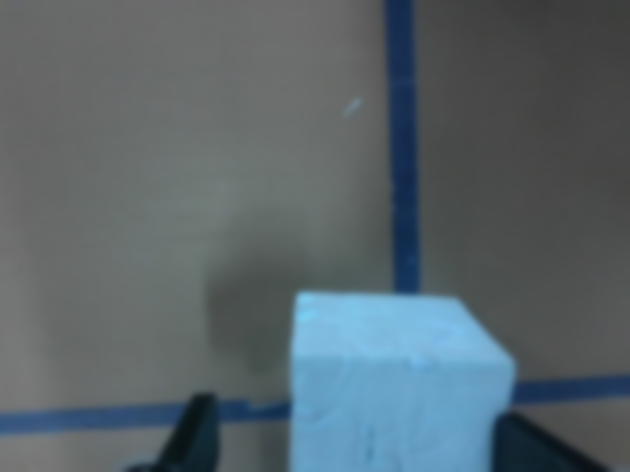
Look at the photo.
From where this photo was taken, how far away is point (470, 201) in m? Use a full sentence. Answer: Point (470, 201) sits 0.169 meters from the camera.
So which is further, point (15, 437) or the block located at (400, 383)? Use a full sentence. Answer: Of point (15, 437) and the block located at (400, 383), the one with the larger depth is point (15, 437).
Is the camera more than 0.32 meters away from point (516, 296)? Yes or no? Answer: No.
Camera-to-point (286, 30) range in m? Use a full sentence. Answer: From where the picture was taken, point (286, 30) is about 0.157 meters away.
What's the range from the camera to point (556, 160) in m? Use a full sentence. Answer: The picture puts point (556, 160) at a depth of 0.167 meters.
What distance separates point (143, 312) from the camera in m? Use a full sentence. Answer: Point (143, 312) has a depth from the camera of 0.176 meters.
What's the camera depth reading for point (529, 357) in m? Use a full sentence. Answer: Point (529, 357) sits 0.181 meters from the camera.
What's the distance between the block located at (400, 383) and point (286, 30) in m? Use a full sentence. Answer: In the real scene, the block located at (400, 383) and point (286, 30) are separated by 0.121 meters, point to point.
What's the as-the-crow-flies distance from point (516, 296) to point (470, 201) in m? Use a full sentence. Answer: The vector from point (516, 296) to point (470, 201) has a length of 0.042 meters.
